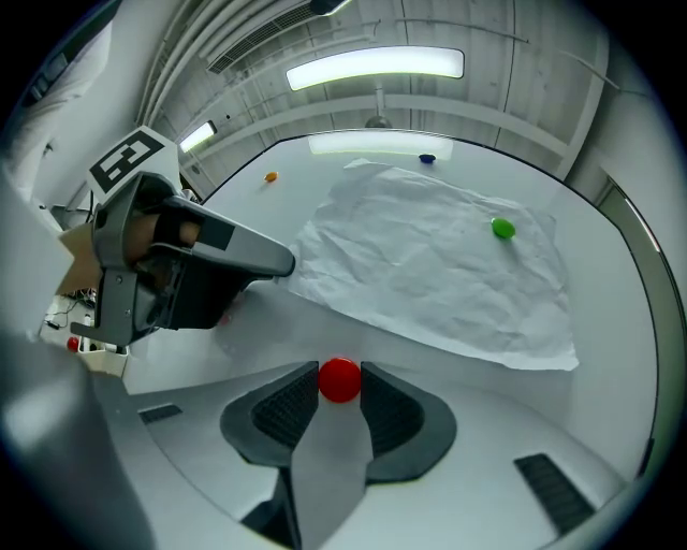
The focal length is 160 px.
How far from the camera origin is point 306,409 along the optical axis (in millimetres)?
85

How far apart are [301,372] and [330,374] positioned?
0.023 metres

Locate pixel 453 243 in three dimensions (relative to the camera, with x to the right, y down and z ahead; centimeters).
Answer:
(10.7, -3.3, 13.8)

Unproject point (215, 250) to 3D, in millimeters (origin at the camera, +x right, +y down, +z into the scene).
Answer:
(-86, -18, 92)

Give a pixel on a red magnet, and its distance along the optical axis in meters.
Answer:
(339, 381), 0.099 meters

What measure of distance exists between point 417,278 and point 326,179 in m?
0.210

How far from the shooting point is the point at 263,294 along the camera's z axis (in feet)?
0.486

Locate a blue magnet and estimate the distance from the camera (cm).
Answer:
(426, 159), 21.6 cm

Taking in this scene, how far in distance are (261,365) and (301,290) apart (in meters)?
0.072

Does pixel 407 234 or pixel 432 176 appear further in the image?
pixel 432 176

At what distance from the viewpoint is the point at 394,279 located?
0.424ft

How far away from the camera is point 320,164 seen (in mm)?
273

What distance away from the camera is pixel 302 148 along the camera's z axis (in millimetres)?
354

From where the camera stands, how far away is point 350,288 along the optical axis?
0.438ft

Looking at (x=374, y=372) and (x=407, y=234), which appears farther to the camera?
(x=407, y=234)

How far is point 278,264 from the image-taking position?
0.125 metres

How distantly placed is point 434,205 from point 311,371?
0.205 meters

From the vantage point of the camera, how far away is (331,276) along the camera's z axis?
0.462 ft

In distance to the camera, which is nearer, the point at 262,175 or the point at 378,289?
the point at 378,289
